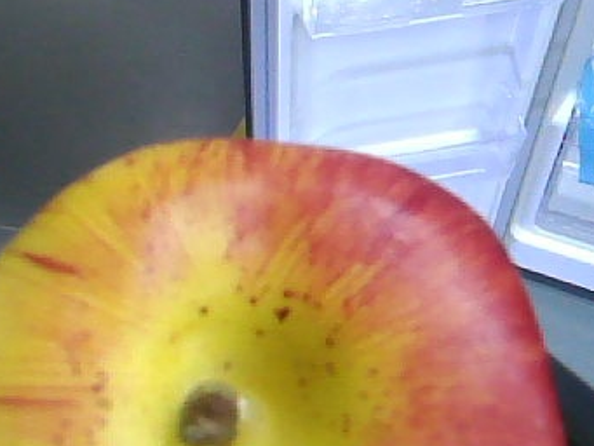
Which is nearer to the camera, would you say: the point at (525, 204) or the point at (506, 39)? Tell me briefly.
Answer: Should be the point at (506, 39).
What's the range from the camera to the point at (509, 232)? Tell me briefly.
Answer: It's roughly 1369 millimeters from the lens.
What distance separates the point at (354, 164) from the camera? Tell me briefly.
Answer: Looks like 99 millimeters.
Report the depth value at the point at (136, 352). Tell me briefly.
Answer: Roughly 86 millimeters from the viewpoint.
